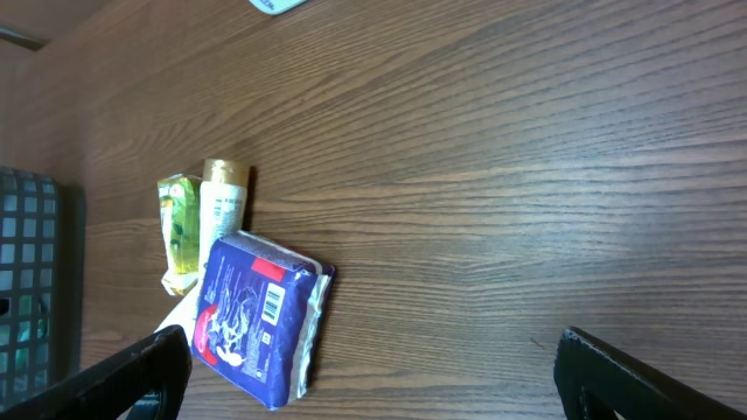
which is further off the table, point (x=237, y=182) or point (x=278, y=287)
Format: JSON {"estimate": "point (x=278, y=287)"}
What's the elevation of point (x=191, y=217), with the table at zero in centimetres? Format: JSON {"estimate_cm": 3.5}
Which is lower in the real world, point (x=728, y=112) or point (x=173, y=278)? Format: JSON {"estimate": "point (x=728, y=112)"}
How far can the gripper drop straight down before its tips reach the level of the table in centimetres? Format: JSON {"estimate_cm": 21.9}
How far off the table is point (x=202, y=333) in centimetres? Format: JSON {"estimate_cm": 5.8}
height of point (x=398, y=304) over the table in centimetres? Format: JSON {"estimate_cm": 0.0}
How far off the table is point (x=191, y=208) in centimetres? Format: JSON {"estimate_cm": 3.6}
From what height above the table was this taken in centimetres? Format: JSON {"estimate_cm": 30.3}
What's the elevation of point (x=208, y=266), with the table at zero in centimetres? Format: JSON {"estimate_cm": 5.6}
